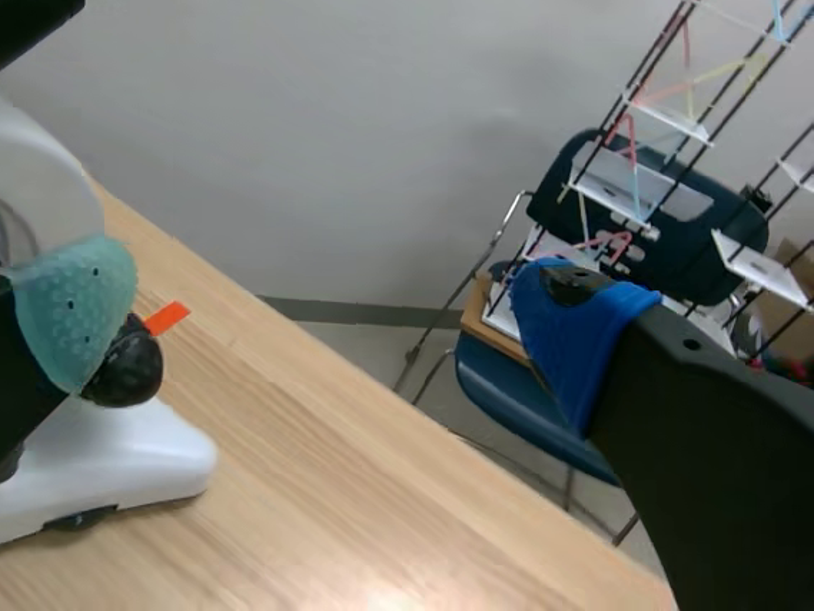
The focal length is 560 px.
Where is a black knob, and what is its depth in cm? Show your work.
Position in the image: (125, 381)
Opposite edges: (110, 407), (152, 337)
Size in the image = sqrt((152 - 110)**2 + (407 - 337)**2) = 82 px
Physical size ~ 4.3 cm
Depth = focal length * physical size / size in the image = 560 * 4.3 / 82 = 29.4 cm
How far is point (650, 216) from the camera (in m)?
0.964
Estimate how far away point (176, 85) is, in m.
1.037
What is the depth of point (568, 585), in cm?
45.1
